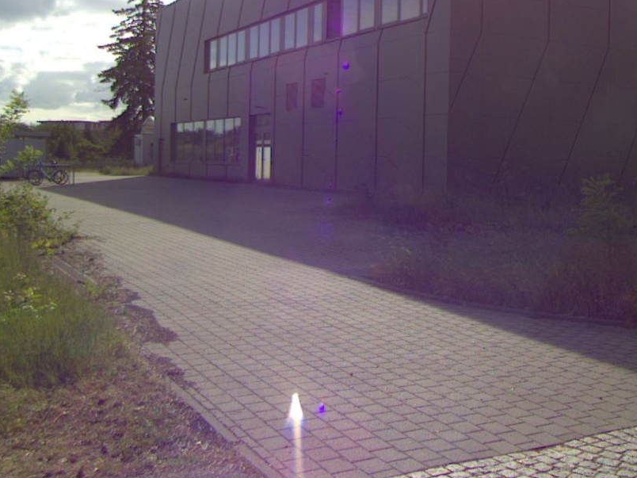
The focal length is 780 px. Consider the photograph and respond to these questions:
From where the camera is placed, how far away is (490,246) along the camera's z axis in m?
9.07

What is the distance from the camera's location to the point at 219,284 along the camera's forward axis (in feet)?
27.1

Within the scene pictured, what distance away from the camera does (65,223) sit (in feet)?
43.7

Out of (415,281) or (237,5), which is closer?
(415,281)

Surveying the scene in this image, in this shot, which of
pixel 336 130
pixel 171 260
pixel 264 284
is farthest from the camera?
pixel 336 130

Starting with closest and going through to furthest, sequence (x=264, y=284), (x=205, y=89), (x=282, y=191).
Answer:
(x=264, y=284) < (x=282, y=191) < (x=205, y=89)

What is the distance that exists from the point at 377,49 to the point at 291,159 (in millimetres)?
7138

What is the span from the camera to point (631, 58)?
85.9 feet

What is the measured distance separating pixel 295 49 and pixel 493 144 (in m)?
10.6

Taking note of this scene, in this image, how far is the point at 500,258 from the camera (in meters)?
8.70

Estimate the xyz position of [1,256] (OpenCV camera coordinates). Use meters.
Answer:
(-3.49, 0.18, 8.71)

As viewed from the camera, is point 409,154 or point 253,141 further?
point 253,141

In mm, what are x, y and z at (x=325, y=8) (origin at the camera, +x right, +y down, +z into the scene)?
(256, -8453, 29175)

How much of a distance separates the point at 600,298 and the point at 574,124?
18580 mm

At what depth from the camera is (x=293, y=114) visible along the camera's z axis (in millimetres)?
30783

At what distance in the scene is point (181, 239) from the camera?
12.3 metres

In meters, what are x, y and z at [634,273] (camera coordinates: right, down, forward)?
(3.25, 0.33, 8.05)

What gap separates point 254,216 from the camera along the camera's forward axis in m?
15.9

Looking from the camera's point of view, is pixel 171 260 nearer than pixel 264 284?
No

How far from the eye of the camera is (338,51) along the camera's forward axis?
28.1m

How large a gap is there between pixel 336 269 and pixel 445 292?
60.2 inches

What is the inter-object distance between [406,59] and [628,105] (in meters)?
8.24

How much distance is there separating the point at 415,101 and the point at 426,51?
4.95ft
